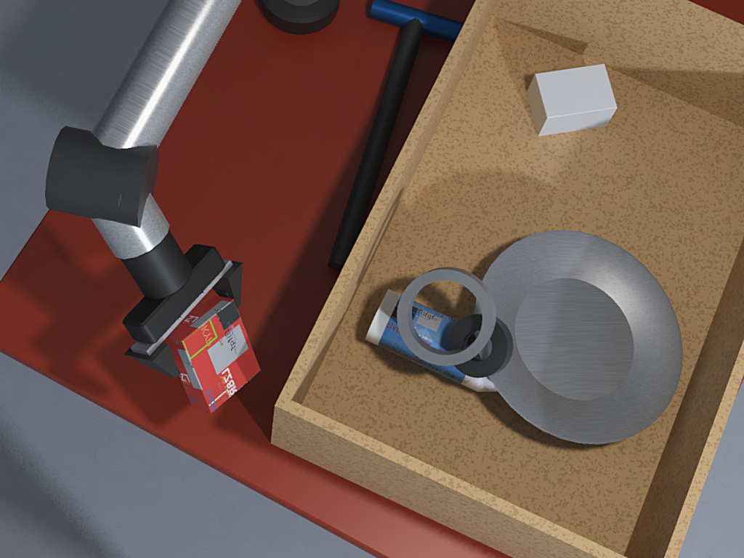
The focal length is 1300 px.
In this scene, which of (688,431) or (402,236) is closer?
(688,431)

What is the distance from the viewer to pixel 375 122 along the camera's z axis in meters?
1.489

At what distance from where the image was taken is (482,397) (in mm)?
1414

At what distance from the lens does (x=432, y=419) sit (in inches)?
55.12

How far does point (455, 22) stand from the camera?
1.538 m

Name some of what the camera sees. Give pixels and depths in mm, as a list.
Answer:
- box (213, 354): 1236 mm

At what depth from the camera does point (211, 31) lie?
1.132 meters

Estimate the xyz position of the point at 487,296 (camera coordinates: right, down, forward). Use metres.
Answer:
(0.116, 0.018, 1.293)

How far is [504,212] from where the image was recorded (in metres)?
1.488

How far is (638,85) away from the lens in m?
1.560

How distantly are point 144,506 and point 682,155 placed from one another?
116.0 centimetres

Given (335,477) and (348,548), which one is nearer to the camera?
(335,477)

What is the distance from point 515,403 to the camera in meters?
1.342

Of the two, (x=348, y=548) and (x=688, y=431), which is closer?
(x=688, y=431)

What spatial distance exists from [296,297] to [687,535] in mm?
1165

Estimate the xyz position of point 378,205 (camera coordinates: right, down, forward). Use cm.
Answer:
(0.7, -7.4, 129.5)

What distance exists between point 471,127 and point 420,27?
0.443 feet

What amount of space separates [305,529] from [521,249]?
991mm
